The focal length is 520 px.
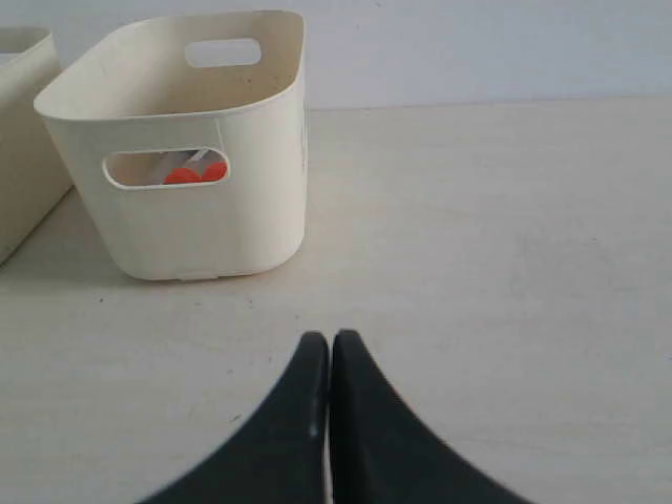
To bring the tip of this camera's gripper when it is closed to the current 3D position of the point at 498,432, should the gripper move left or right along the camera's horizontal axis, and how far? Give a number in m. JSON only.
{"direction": "right", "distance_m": 0.089}

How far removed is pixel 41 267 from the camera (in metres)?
0.425

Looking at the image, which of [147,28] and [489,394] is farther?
[147,28]

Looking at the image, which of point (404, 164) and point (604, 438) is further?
point (404, 164)

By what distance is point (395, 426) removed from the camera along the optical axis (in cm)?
7.8

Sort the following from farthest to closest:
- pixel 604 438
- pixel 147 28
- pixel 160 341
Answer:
pixel 147 28, pixel 160 341, pixel 604 438

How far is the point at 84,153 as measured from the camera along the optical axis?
1.040ft

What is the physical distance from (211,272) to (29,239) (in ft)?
0.624

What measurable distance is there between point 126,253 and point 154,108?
20.9 cm

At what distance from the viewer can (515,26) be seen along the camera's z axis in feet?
1.929

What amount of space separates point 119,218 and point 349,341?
28.6 centimetres

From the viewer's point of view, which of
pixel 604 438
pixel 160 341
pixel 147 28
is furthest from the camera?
pixel 147 28

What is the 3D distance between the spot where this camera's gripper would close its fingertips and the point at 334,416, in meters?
0.023

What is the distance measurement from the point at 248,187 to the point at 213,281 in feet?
0.311

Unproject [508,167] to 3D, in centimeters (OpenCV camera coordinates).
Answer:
(17.1, -6.2, 51.0)

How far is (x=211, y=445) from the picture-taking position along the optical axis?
0.288 meters

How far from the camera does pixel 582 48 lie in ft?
1.958

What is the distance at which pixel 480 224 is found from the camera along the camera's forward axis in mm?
436

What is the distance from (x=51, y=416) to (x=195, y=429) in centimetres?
9.0

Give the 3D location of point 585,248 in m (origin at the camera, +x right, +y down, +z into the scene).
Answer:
(0.194, 0.013, 0.403)

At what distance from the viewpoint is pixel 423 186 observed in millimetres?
491

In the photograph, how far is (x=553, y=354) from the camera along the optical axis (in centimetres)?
32.3

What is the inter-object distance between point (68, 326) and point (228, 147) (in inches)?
7.01

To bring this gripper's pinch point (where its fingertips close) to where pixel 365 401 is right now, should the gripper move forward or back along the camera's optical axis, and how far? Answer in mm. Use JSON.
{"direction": "back", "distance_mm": 35}

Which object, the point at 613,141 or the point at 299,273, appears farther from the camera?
the point at 613,141

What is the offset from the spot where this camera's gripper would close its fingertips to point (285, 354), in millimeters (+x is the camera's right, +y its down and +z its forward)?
(-32, 48, 216)

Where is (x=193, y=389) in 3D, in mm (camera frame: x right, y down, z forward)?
(-86, 97, 319)
